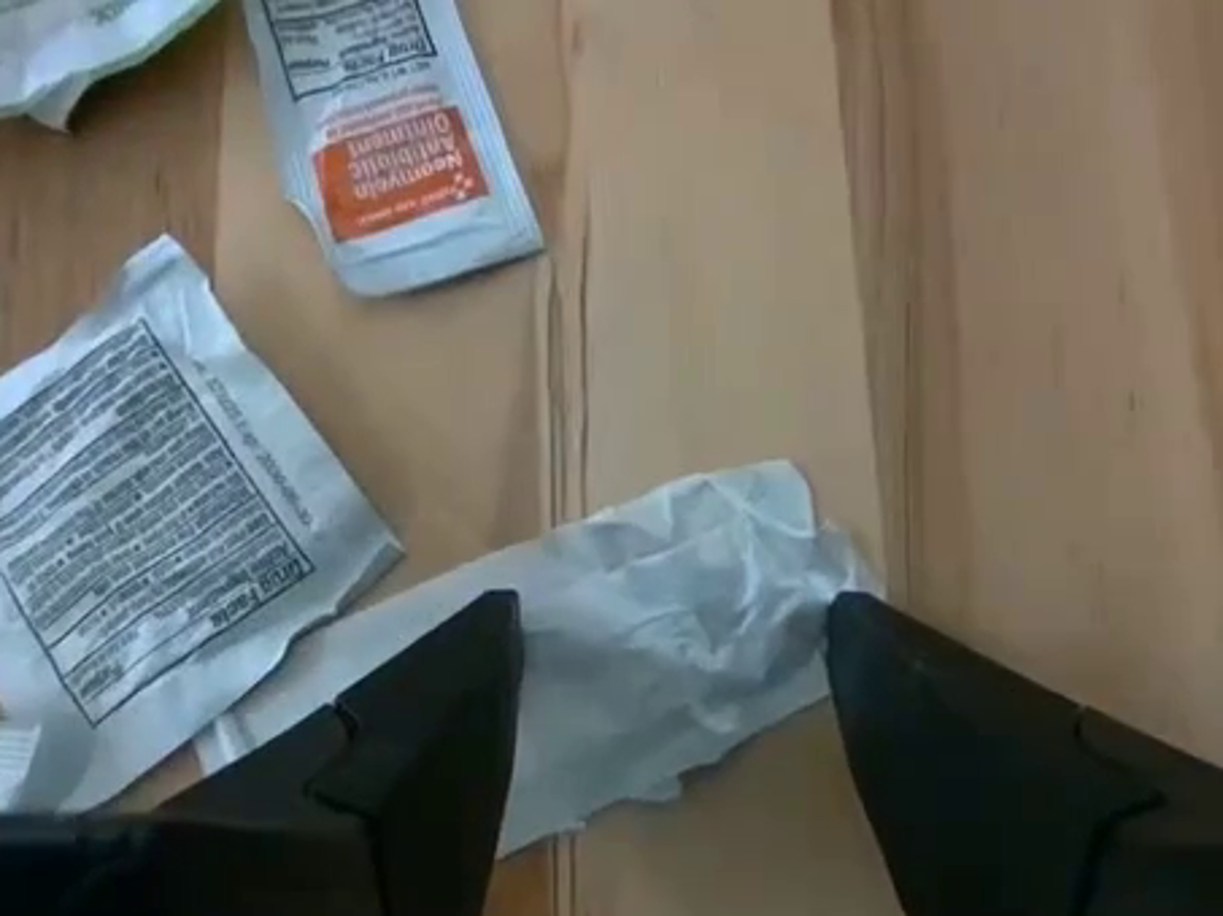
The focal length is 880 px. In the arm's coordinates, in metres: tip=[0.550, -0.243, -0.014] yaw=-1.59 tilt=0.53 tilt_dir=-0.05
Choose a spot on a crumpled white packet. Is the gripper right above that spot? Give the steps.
Crumpled white packet: pixel (660, 636)
Spot straight below the gripper: (679, 647)
Error right in the image ≈ -0.003 m
Error up in the image ≈ 0.001 m
Image right, in the arm's axes = (cos(yaw), sin(yaw)) = (cos(-1.59), sin(-1.59)) = (-0.019, -1.000)
Image up, in the arm's axes = (-sin(yaw), cos(yaw)) = (1.000, -0.019)
Move = error right × image right + error up × image up = -0.003 × (-0.019, -1.000) + 0.001 × (1.000, -0.019) = (0.001, 0.003) m
New position = tip + move = (0.550, -0.243) + (0.001, 0.003) = (0.551, -0.240) m
Length of the move = √(0.001² + 0.003²) = 0.003 m
Lined up (within 0.02 m)? 0.003 < 0.02, so yes
